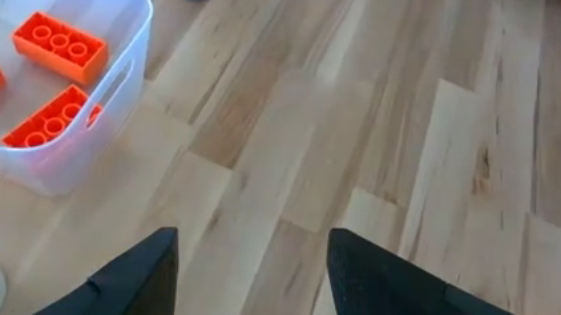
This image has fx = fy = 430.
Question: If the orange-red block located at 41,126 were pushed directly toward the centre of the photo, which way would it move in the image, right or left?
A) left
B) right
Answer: B

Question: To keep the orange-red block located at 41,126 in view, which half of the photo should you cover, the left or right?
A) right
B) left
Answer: A

